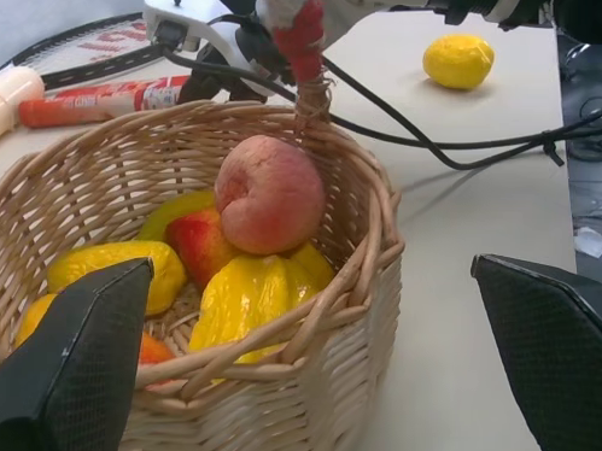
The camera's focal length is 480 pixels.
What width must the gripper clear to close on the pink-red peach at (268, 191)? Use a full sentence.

The breadth of the pink-red peach at (268, 191) is about 5.1 centimeters.

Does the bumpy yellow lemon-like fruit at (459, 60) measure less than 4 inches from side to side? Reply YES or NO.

YES

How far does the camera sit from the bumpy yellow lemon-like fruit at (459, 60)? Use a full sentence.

Looking through the camera, the bumpy yellow lemon-like fruit at (459, 60) is about 43.2 centimeters away.

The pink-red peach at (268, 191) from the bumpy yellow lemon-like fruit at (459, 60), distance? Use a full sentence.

The estimated distance from the bumpy yellow lemon-like fruit at (459, 60) to the pink-red peach at (268, 191) is 31.7 centimeters.

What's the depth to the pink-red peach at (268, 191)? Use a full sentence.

The z-distance from the camera to the pink-red peach at (268, 191) is 21.2 centimeters.

